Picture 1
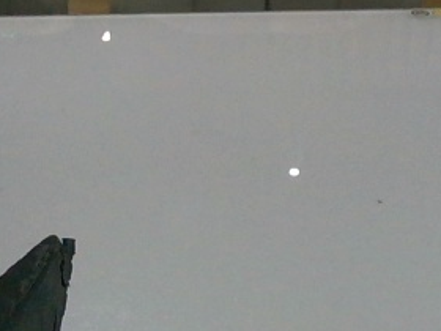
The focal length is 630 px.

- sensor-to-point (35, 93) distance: 70.8 centimeters
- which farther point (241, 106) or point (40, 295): Point (241, 106)
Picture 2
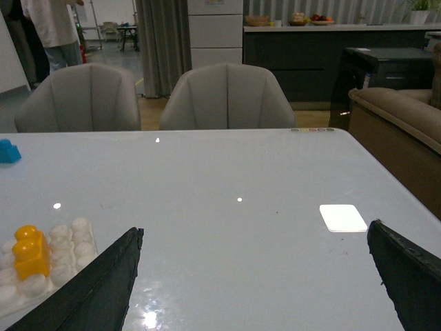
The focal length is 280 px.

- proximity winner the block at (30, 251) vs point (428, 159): The block at (30, 251)
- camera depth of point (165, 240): 46.5 centimeters
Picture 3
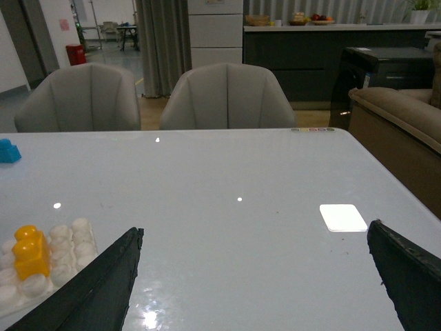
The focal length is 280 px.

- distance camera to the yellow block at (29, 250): 35.9 centimeters
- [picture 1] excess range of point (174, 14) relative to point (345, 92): 20.1 centimeters
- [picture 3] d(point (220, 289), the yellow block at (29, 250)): 26.0 centimeters
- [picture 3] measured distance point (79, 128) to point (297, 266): 89.2 centimeters
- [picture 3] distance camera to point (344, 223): 49.9 centimeters
